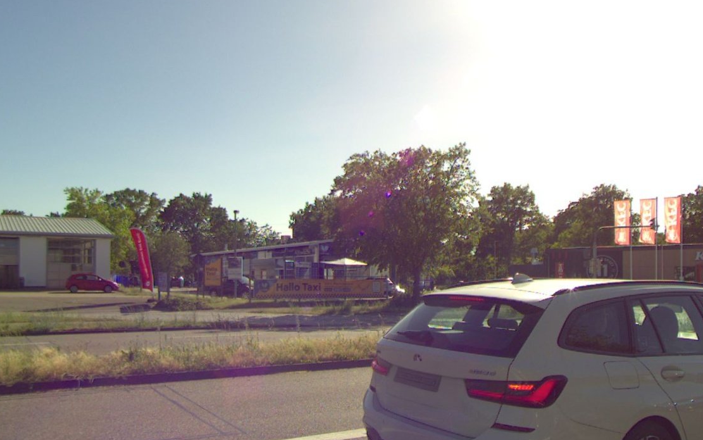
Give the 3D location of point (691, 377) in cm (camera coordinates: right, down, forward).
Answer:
(212, 95, 390)

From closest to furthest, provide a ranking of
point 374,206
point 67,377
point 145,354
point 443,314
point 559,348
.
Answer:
point 559,348 < point 443,314 < point 67,377 < point 145,354 < point 374,206

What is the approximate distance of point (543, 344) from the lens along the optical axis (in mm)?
3478

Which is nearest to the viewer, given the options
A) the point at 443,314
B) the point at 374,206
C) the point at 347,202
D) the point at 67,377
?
the point at 443,314

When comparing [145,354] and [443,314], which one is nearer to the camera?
[443,314]

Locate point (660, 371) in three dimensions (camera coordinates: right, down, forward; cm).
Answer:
(187, 88, 377)

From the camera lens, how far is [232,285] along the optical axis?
34862 millimetres

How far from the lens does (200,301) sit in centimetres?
3082

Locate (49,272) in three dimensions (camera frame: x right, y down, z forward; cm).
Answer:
(-2563, 428, 5195)

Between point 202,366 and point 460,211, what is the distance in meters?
25.9

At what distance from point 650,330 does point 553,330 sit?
823 millimetres

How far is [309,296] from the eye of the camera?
3476 centimetres

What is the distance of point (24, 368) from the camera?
7646mm

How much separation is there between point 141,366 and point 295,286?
26.5m

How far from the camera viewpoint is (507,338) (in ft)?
11.5

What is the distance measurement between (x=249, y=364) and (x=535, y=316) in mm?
6206

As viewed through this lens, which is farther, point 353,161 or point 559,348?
point 353,161

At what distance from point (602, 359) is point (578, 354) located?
0.18 meters

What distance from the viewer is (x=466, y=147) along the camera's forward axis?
109ft

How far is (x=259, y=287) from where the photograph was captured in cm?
3375

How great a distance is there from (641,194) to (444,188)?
33628 mm

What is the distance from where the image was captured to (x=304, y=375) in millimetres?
8664

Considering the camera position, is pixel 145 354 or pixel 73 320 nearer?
pixel 145 354
